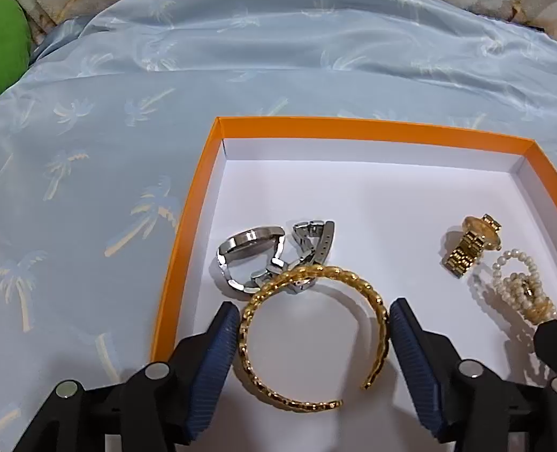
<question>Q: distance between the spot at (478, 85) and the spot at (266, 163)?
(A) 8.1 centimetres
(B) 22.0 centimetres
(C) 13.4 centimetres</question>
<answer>(B)</answer>
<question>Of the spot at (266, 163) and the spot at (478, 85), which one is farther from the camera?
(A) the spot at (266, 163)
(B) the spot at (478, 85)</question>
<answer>(B)</answer>
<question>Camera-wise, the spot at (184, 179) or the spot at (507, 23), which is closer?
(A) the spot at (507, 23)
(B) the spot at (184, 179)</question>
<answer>(B)</answer>
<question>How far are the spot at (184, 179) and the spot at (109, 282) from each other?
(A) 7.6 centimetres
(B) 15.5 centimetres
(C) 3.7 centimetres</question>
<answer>(A)</answer>
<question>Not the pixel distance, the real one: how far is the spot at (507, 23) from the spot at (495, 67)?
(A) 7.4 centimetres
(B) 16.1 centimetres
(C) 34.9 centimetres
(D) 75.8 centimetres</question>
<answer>(B)</answer>
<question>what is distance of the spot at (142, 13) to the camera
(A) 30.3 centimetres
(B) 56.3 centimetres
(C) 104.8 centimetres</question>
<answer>(A)</answer>
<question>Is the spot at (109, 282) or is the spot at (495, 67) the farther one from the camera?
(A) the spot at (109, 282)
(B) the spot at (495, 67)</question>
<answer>(B)</answer>
